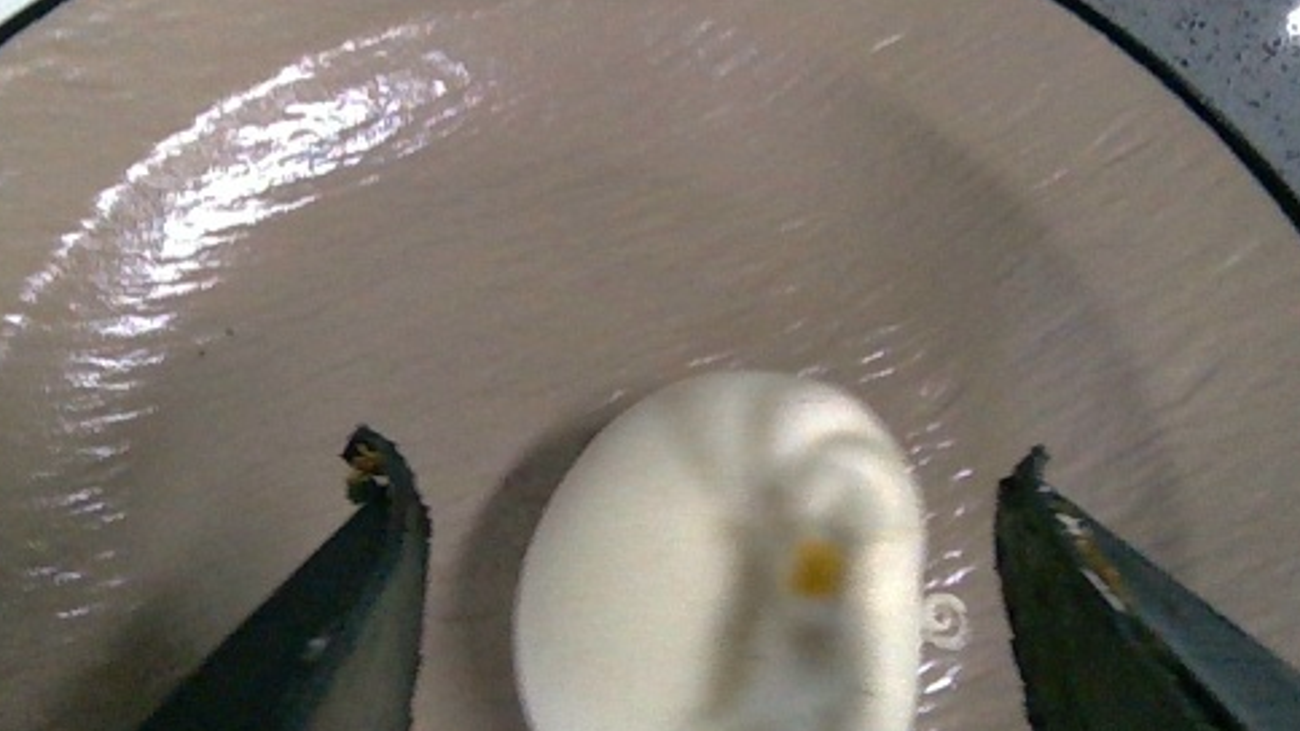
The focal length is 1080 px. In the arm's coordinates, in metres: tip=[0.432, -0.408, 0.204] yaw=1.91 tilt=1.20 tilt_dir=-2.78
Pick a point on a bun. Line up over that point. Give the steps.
Bun: pixel (715, 619)
Where the gripper would land: (689, 590)
Offset right in the picture: about 0.002 m
Offset up in the picture: about -0.004 m
Picture right, in the arm's axes = (cos(yaw), sin(yaw)) = (cos(1.91), sin(1.91)) = (-0.333, 0.943)
Picture up, in the arm's axes = (-sin(yaw), cos(yaw)) = (-0.943, -0.333)
Move = offset right * picture right + offset up * picture up = 0.002 * (-0.333, 0.943) + (-0.004) * (-0.943, -0.333) = (0.003, 0.003) m
New position = tip + move = (0.432, -0.408) + (0.003, 0.003) = (0.435, -0.405) m
Distance to move = sqrt(0.003^2 + 0.003^2) = 0.004 m
Lined up already (within 0.02 m)? 0.004 < 0.02, so yes
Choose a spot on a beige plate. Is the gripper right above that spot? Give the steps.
Beige plate: pixel (549, 111)
Where the gripper would land: (689, 590)
Offset right in the picture: about -0.020 m
Offset up in the picture: about 0.091 m
Picture right, in the arm's axes = (cos(yaw), sin(yaw)) = (cos(1.91), sin(1.91)) = (-0.333, 0.943)
Picture up, in the arm's axes = (-sin(yaw), cos(yaw)) = (-0.943, -0.333)
Move = offset right * picture right + offset up * picture up = -0.020 * (-0.333, 0.943) + 0.091 * (-0.943, -0.333) = (-0.079, -0.049) m
New position = tip + move = (0.432, -0.408) + (-0.079, -0.049) = (0.353, -0.457) m
Distance to move = sqrt((-0.079)^2 + (-0.049)^2) = 0.093 m
Lined up (within 0.02 m)? 0.093 >= 0.02, so no
